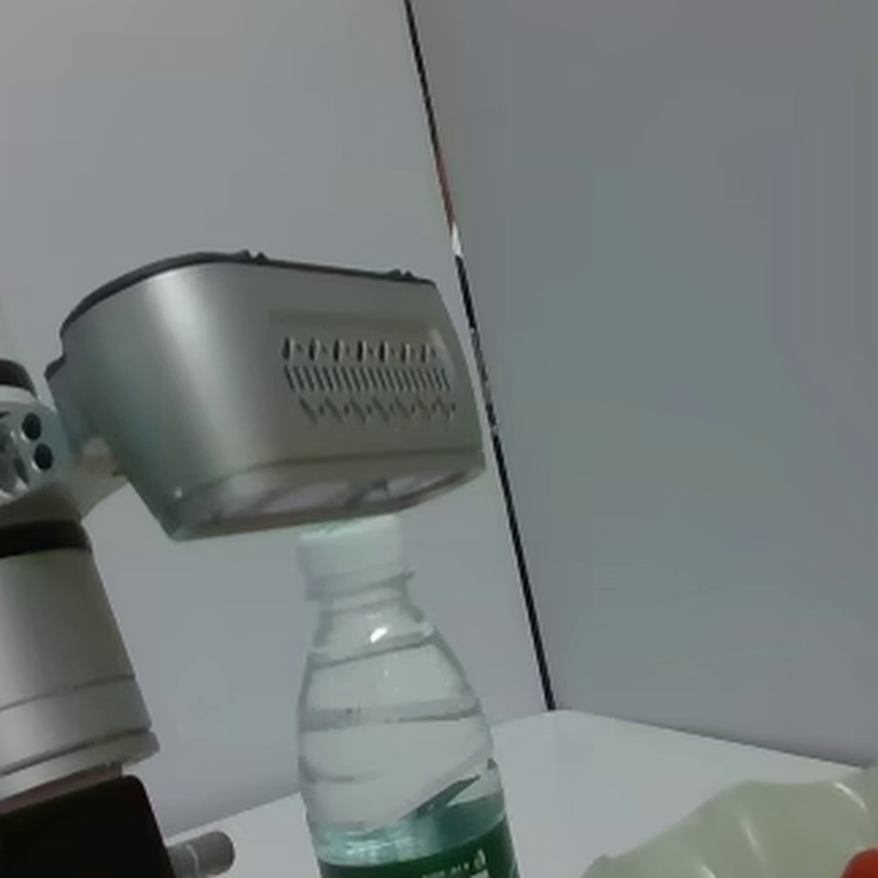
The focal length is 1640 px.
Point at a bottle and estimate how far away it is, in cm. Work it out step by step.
Position in the image: (399, 773)
Opposite edges: (316, 843), (501, 803)
Apparent span = √((501 - 316)² + (843 - 803)²) = 189 px
Real span ≈ 5.7 cm
Depth = focal length · real span / apparent span = 1640 · 5.7 / 189 = 49.5 cm
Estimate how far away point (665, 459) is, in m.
0.827
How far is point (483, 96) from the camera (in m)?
0.894
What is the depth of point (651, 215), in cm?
79.0
